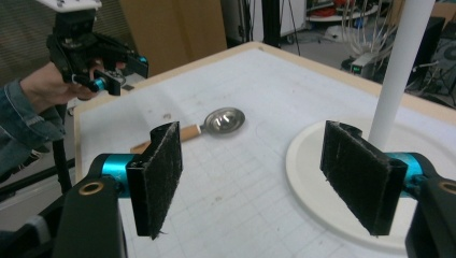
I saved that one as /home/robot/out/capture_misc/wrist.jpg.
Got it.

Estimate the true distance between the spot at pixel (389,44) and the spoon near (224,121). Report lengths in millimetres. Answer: It comes to 1470 mm.
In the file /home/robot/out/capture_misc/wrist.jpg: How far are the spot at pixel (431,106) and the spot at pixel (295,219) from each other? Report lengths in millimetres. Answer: Best guess: 312 mm.
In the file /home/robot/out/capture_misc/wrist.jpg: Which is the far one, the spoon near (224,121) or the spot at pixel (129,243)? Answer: The spoon near (224,121) lies farther out.
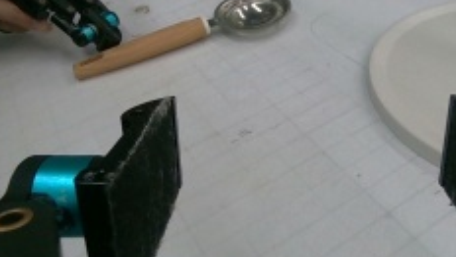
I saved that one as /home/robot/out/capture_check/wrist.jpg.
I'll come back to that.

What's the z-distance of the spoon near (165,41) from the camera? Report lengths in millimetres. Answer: I'd say 383 mm.
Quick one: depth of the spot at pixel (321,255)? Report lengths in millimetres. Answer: Approximately 219 mm.
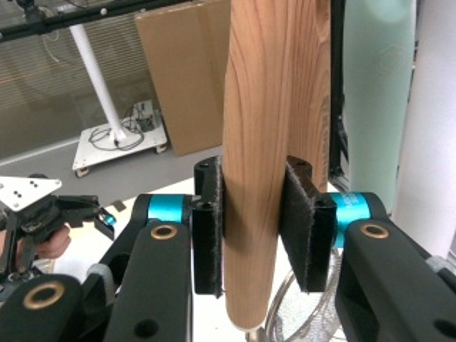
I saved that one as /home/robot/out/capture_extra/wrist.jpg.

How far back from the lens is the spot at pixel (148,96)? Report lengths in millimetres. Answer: About 2551 mm.
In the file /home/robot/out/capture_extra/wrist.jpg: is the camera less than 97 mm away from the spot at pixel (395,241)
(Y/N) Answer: Y.
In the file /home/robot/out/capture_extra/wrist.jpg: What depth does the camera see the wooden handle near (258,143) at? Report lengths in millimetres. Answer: 84 mm from the camera.
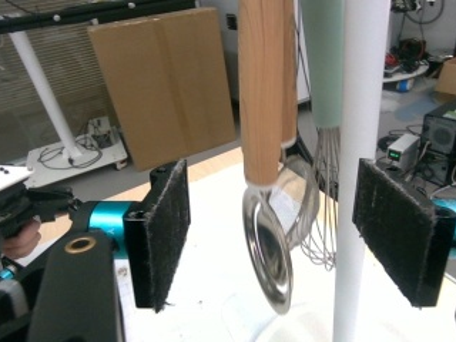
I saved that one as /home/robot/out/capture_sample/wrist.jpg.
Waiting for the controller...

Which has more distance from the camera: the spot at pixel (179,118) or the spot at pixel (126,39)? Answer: the spot at pixel (179,118)
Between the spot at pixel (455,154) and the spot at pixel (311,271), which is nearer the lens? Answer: It looks like the spot at pixel (311,271) is nearer.
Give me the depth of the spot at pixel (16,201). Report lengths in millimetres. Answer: It's 409 mm away.
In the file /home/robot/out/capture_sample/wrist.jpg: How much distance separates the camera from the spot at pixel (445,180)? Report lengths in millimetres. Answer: Estimated at 1453 mm.
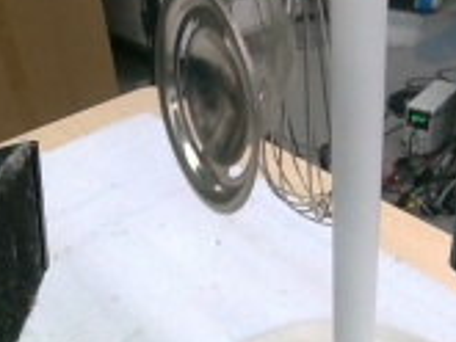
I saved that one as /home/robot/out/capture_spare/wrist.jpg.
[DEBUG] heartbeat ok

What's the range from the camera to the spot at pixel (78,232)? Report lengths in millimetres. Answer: 556 mm or so.
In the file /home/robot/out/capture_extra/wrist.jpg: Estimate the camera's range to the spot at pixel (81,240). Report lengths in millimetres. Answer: Approximately 628 mm.
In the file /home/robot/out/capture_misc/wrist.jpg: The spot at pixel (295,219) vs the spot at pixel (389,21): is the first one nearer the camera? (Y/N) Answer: Y.
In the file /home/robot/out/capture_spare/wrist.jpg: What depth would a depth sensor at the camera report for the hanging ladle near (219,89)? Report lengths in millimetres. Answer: That's 188 mm.
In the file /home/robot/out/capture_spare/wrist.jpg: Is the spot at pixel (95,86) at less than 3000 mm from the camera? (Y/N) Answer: Y.
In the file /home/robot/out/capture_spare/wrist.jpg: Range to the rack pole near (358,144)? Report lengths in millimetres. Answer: The depth is 226 mm.
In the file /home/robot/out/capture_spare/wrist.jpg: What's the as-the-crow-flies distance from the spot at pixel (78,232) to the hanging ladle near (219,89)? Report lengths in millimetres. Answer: roughly 402 mm
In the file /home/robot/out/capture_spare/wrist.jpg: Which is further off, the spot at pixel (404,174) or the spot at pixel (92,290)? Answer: My answer is the spot at pixel (404,174).
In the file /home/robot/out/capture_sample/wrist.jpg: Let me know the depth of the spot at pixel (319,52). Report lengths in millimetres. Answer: 182 mm or so.
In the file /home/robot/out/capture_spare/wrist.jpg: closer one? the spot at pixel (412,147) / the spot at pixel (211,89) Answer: The spot at pixel (211,89), I think.
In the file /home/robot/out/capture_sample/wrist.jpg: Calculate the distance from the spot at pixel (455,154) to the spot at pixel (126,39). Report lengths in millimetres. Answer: I'd say 1761 mm.
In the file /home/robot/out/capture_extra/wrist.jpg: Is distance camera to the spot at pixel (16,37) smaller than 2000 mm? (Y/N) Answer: Y.
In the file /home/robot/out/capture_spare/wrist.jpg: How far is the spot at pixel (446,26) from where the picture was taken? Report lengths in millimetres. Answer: Around 2634 mm.
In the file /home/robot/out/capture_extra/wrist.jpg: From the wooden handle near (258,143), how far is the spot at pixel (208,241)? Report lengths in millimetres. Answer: The distance is about 29 mm.
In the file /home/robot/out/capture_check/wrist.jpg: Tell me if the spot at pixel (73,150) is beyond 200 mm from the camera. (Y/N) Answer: Y.
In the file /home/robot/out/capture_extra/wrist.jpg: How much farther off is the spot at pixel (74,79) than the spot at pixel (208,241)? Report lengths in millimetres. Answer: Approximately 2311 mm.
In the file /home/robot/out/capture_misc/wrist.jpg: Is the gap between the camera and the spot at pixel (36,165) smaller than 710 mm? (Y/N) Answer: N.
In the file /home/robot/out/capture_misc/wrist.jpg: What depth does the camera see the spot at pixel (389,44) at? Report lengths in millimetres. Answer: It's 1396 mm away.
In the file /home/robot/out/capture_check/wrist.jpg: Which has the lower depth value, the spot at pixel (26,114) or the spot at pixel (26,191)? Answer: That's the spot at pixel (26,191).
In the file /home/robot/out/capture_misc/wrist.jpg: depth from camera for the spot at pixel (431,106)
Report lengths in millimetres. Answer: Around 377 mm.
